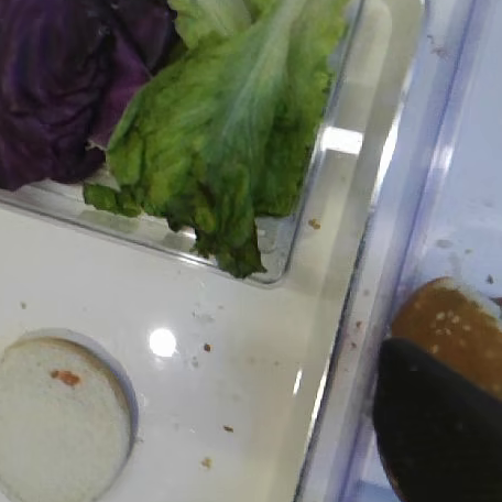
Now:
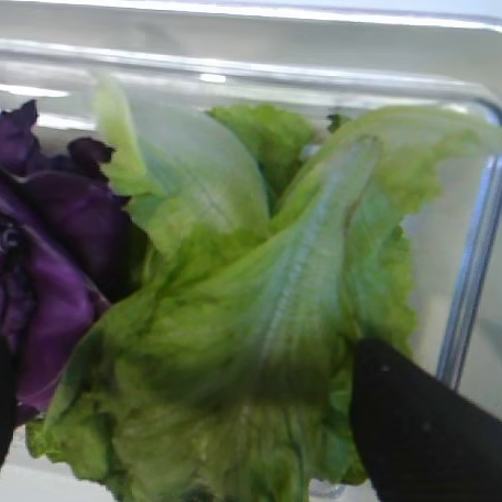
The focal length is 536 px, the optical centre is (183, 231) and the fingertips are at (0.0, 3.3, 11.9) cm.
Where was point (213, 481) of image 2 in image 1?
[200, 168]
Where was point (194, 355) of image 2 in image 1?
[201, 87]
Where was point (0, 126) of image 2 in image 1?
out of view
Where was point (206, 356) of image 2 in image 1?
[208, 88]
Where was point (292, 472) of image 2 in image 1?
[245, 181]
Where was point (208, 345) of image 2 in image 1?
[210, 82]
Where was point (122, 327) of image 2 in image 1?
[163, 77]
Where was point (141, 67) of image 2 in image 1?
out of view
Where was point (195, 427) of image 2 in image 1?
[195, 132]
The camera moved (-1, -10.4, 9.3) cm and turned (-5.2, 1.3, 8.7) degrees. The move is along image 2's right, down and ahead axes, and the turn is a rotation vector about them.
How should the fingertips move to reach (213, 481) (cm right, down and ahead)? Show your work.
In image 1: (200, 168)
Lens distortion: small
With the camera's turn undone = (200, 168) rotated by (5.2, -1.3, -8.7) degrees = (174, 117)
Disparity in y = 117 - 481 = -364 px
Pixels from centre = 117 - 231 = -114 px
Depth = (focal length · move down - pixels from centre · move ahead) / disparity = (536 · (-10.4) - (-114) · 9.3) / (-364) = (-5574.4 - (-1060.2)) / (-364) = -4514.2 / (-364) = 12.4 cm
Right of the camera = (x - centre x) · depth / focal length = (213 - 183) · 12.4 / 536 = 0.7 cm
Down from the camera = (y - centre y) · depth / focal length = (481 - 231) · 12.4 / 536 = 5.8 cm
From the fingertips = (right, down, depth) - fingertips = (0.7, 5.8, 12.4) - (0.0, 3.3, 11.9) = (0.7, 2.5, 0.5) cm
Between the fingers? no
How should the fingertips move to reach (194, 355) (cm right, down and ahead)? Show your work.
In image 1: (201, 87)
Lens distortion: small
With the camera's turn undone = (201, 87) rotated by (5.2, -1.3, -8.7) degrees = (163, 33)
Disparity in y = 33 - 355 = -322 px
Pixels from centre = 33 - 231 = -198 px
Depth = (focal length · move down - pixels from centre · move ahead) / disparity = (536 · (-10.4) - (-198) · 9.3) / (-322) = (-5574.4 - (-1841.4)) / (-322) = -3733 / (-322) = 11.6 cm
Right of the camera = (x - centre x) · depth / focal length = (194 - 183) · 11.6 / 536 = 0.2 cm
Down from the camera = (y - centre y) · depth / focal length = (355 - 231) · 11.6 / 536 = 2.7 cm
From the fingertips = (right, down, depth) - fingertips = (0.2, 2.7, 11.6) - (0.0, 3.3, 11.9) = (0.2, -0.6, -0.3) cm
Between the fingers? yes
